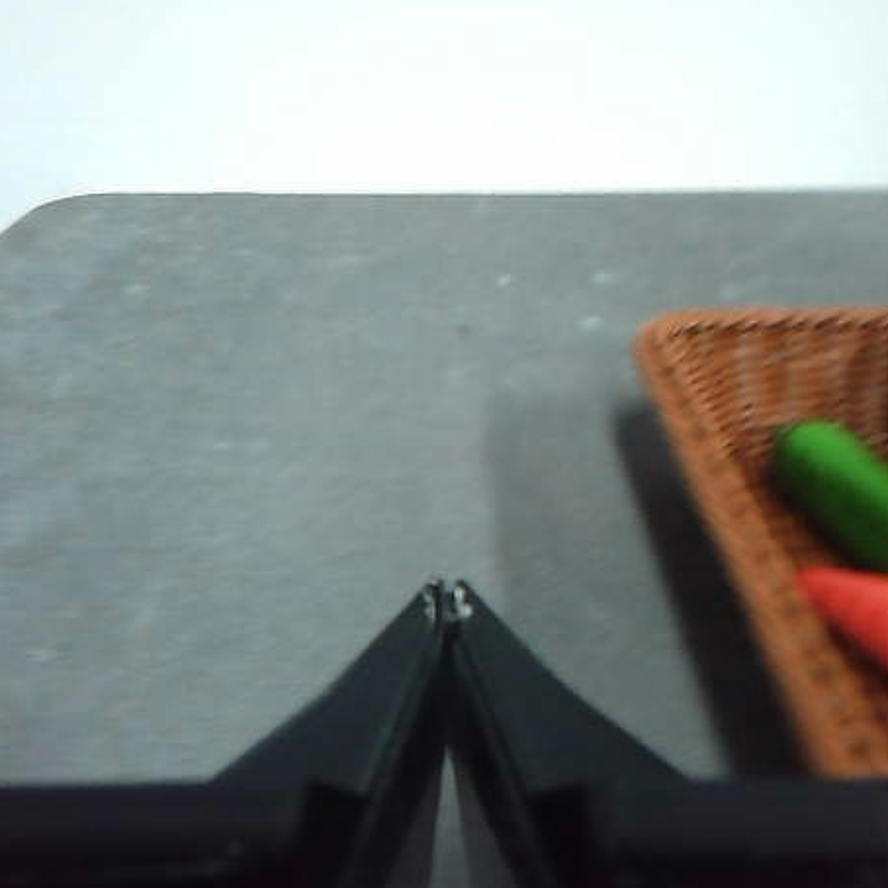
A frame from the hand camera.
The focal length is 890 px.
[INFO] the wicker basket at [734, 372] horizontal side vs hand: Right.
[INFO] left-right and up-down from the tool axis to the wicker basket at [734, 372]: Right by 4.8 inches, down by 1.5 inches.
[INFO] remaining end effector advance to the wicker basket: 10.3 inches.
